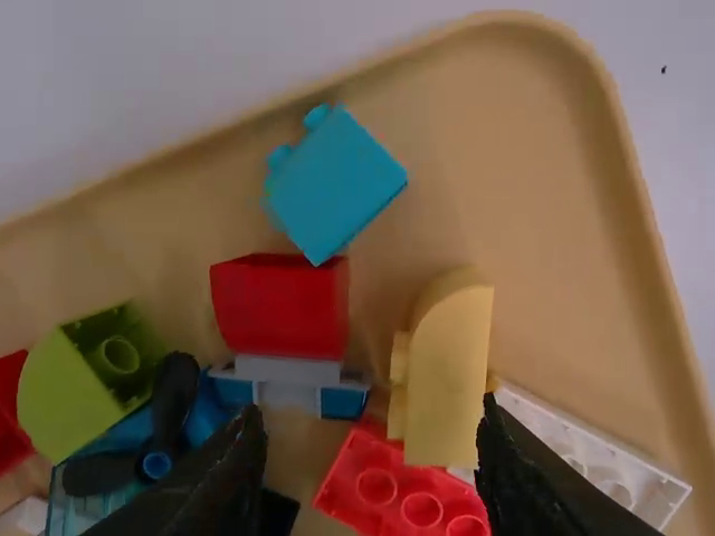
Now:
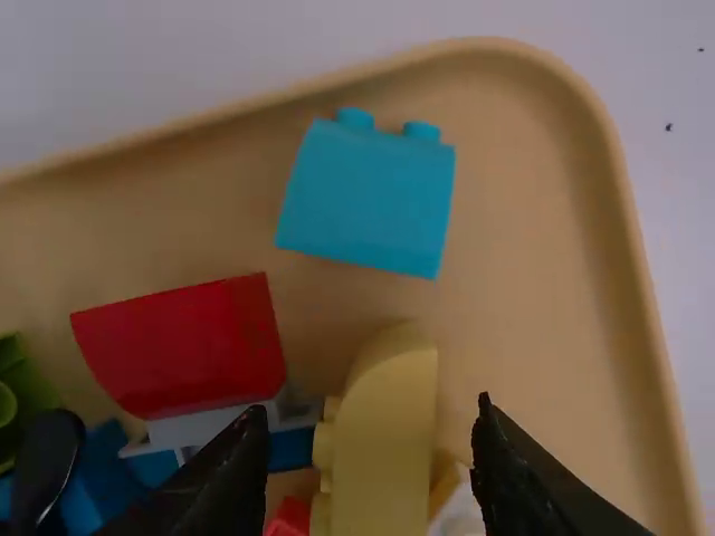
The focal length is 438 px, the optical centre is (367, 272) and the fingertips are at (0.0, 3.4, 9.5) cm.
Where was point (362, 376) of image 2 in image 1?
[426, 314]
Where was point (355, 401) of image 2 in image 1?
[422, 333]
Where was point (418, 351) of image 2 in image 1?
[473, 287]
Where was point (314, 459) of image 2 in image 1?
[392, 377]
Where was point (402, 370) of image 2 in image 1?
[459, 305]
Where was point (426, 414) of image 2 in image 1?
[482, 343]
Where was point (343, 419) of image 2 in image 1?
[414, 348]
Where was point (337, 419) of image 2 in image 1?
[410, 347]
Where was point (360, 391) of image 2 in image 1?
[425, 325]
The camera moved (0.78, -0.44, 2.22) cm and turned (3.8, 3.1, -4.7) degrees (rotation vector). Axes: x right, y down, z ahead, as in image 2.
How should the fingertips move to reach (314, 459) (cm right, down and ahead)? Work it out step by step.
Same point in image 1: (392, 377)
Lens distortion: small
With the camera's turn undone = (392, 377) rotated by (-3.8, -3.1, 4.7) degrees = (358, 409)
Disparity in y = 409 - 459 = -50 px
Pixels from centre = 409 - 272 = 137 px
Depth = (focal length · move down - pixels from centre · move ahead) / disparity = (438 · (-0.44) - 137 · 2.22) / (-50) = (-192.72 - 304.14) / (-50) = -496.86 / (-50) = 9.9 cm
Right of the camera = (x - centre x) · depth / focal length = (314 - 367) · 9.9 / 438 = -1.2 cm
Down from the camera = (y - centre y) · depth / focal length = (459 - 272) · 9.9 / 438 = 4.2 cm
From the fingertips = (right, down, depth) - fingertips = (-1.2, 4.2, 9.9) - (0.0, 3.4, 9.5) = (-1.2, 0.8, 0.4) cm
Between the fingers? yes
